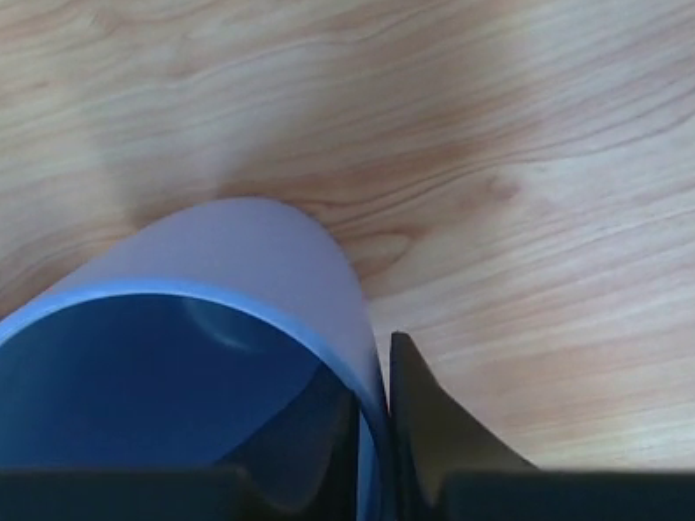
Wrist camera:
Which is the far one, the point at (441, 407) or the point at (13, 0)? point at (13, 0)
In terms of depth, which comes first from the camera: the point at (148, 416) or the point at (381, 453)? point at (381, 453)
Depth of the point at (566, 406) from the viewer in cm? 21.2
